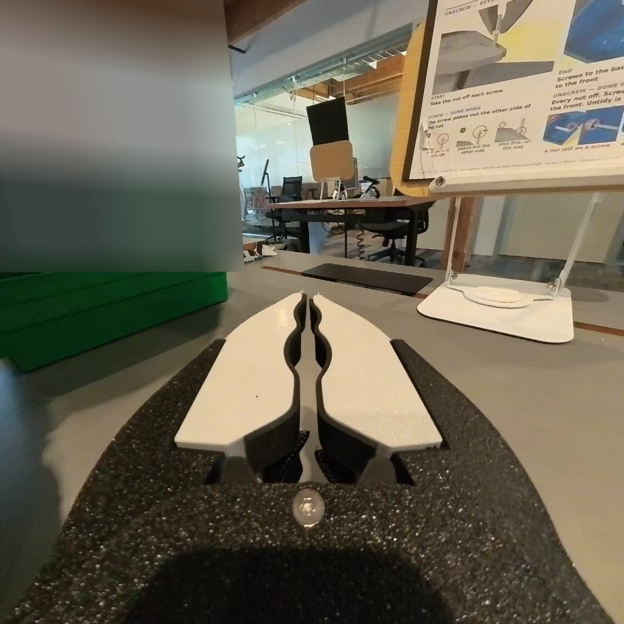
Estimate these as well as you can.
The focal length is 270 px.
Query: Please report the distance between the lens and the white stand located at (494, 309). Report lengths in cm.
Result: ~38.1cm
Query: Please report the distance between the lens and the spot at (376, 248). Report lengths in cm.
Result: ~402.5cm
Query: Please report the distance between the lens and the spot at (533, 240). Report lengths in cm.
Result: ~309.8cm
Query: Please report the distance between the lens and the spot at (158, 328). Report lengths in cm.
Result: ~38.8cm
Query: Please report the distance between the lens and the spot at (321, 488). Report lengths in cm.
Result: ~5.0cm
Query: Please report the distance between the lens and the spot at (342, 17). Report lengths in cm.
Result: ~350.0cm
